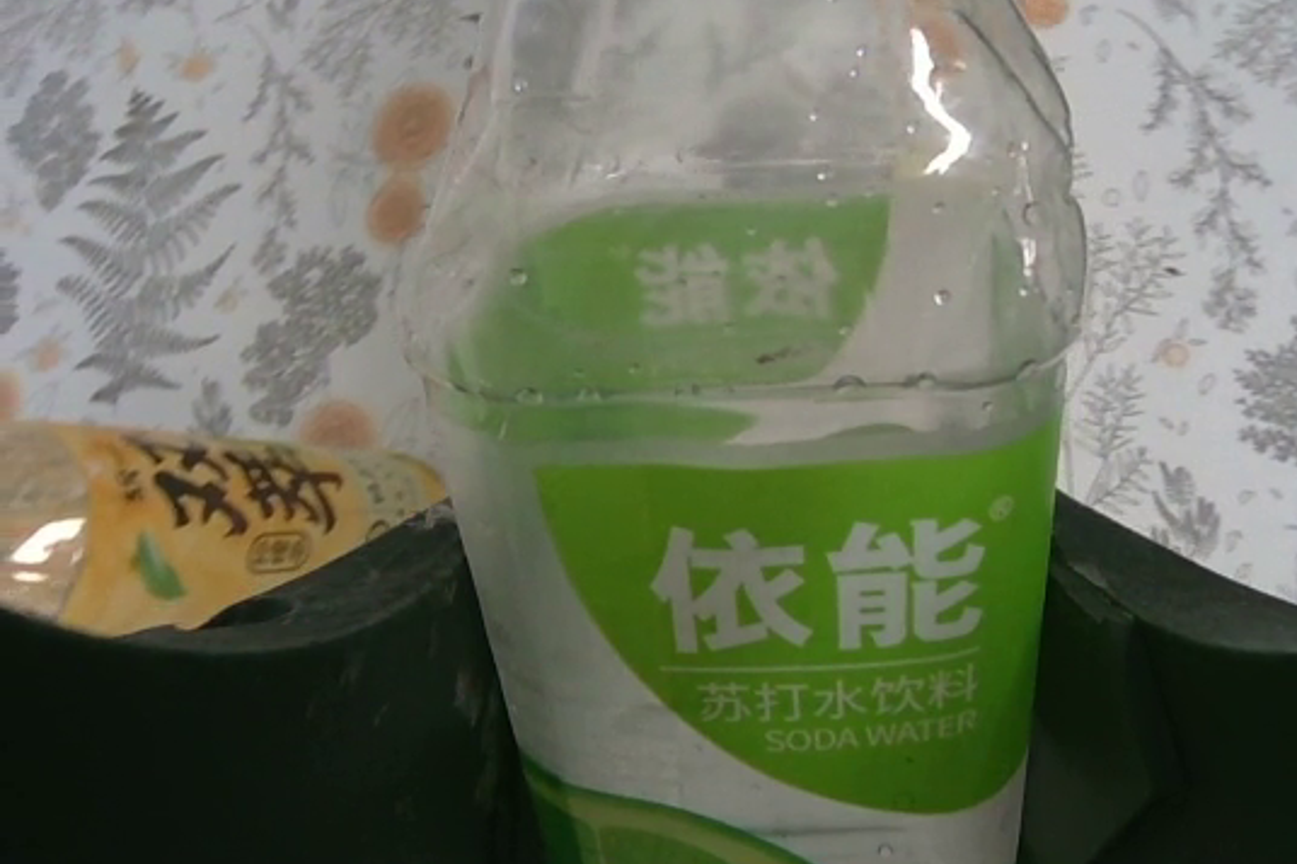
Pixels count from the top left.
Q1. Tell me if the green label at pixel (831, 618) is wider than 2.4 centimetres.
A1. Yes

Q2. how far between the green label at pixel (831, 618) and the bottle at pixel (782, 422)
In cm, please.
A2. The distance is about 1.7 centimetres.

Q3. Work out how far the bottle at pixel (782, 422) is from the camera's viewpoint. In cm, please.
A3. 6.8 centimetres.

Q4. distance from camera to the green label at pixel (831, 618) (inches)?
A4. Around 2.9 inches.

